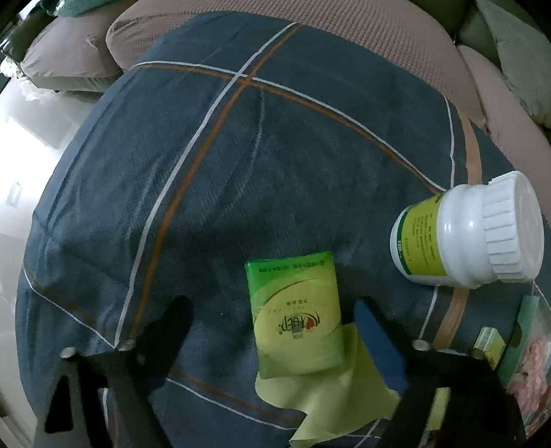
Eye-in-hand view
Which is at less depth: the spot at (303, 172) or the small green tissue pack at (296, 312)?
The small green tissue pack at (296, 312).
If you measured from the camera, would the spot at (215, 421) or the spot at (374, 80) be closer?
The spot at (215, 421).
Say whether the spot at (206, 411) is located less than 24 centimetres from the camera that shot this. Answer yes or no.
Yes.
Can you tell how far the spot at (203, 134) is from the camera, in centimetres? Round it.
13 centimetres.
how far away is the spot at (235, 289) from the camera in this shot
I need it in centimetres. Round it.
12 centimetres.
